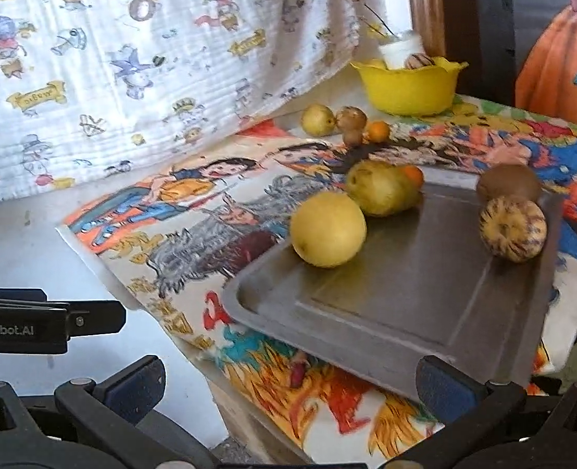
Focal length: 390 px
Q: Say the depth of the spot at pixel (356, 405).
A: 169 mm
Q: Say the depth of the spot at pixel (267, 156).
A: 542 mm
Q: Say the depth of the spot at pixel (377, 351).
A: 208 mm
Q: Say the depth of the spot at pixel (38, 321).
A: 149 mm
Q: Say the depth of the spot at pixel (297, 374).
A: 197 mm
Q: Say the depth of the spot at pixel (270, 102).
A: 590 mm
